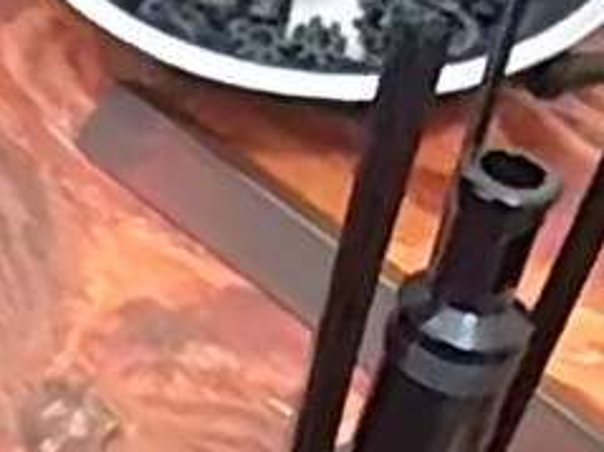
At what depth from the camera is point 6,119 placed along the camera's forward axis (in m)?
0.531

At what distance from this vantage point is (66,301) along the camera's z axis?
1.633 feet

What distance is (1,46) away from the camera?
546 millimetres

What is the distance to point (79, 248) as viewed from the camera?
1.666 ft

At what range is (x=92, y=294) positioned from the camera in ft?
1.643

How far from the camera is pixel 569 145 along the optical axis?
0.547 meters

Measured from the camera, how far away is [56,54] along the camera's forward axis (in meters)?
0.547

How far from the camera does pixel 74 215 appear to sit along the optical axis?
513 mm
